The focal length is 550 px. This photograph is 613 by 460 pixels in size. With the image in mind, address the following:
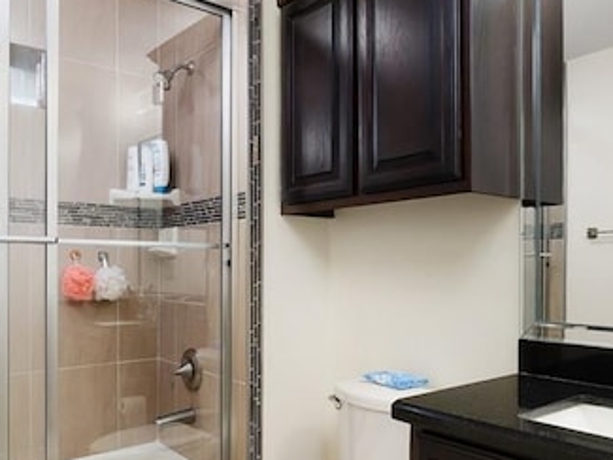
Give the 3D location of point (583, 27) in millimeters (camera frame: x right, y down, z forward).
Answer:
(751, -540, 1524)

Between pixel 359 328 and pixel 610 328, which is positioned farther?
pixel 359 328

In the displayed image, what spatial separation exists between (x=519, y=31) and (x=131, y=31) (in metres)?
1.52

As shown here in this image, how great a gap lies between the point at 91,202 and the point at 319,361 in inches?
44.2

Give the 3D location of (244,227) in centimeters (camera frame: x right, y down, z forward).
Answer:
(-23, 0, 207)

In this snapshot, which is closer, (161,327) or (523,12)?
(523,12)

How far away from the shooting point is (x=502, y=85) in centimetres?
155

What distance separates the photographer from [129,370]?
7.60 ft

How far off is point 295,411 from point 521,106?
4.43ft

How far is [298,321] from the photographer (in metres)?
2.13

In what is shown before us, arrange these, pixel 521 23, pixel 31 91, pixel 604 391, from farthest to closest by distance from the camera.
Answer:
pixel 31 91 > pixel 521 23 > pixel 604 391

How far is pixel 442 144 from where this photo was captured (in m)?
1.50

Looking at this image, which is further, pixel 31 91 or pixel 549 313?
pixel 31 91

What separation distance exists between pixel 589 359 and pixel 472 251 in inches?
18.7

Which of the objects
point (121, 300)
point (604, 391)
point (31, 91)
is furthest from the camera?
point (121, 300)

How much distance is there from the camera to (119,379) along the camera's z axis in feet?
7.52

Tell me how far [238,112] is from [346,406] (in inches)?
45.6

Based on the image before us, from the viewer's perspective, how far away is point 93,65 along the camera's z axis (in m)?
2.32

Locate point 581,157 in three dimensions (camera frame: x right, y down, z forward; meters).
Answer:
(0.75, -0.19, 1.50)

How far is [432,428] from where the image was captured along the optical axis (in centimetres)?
112

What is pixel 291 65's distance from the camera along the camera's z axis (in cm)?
206

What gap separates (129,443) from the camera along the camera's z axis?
86.6 inches

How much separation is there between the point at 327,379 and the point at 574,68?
1408mm
